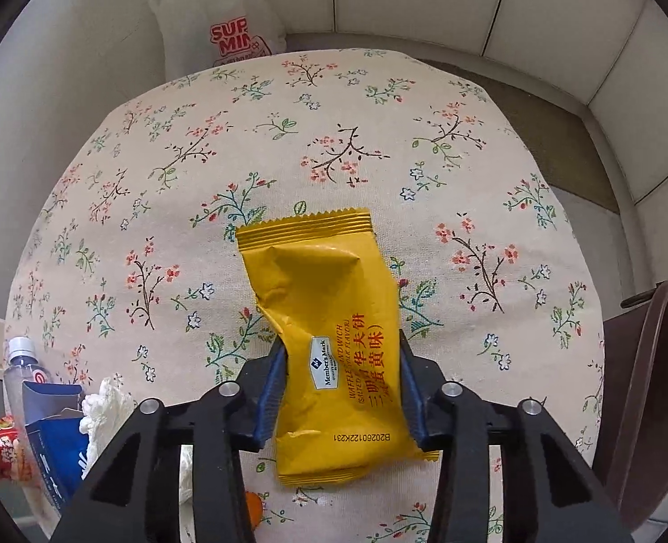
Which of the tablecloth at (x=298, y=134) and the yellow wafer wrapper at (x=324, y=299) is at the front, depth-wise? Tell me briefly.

The yellow wafer wrapper is closer.

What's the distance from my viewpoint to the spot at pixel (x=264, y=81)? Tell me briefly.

About 0.207 m.

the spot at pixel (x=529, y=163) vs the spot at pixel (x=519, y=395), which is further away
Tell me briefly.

My answer is the spot at pixel (x=529, y=163).

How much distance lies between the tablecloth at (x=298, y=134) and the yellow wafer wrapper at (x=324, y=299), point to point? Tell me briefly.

Approximately 0.130 m.

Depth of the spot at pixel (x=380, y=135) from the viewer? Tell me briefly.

Somewhere near 0.176 m.

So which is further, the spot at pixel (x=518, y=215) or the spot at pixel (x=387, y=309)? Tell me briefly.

The spot at pixel (x=518, y=215) is the more distant one.

